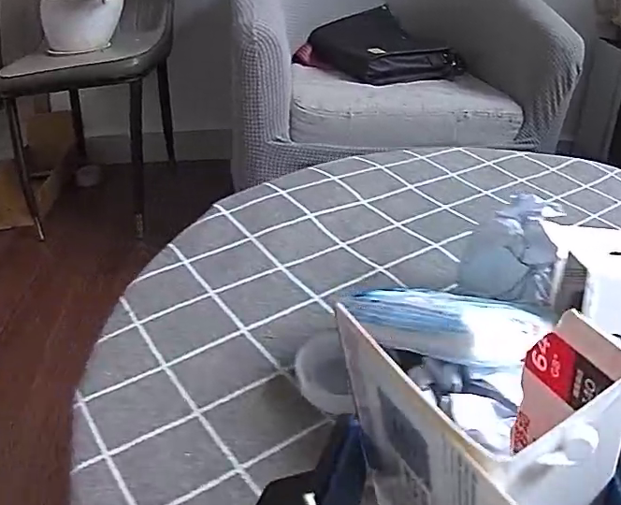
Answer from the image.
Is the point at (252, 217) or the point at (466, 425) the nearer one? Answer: The point at (466, 425)
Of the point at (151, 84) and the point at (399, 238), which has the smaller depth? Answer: The point at (399, 238)
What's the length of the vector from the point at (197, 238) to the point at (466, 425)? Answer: About 20.3 centimetres
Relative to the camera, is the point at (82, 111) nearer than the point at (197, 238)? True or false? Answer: False
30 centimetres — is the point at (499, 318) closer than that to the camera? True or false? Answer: True
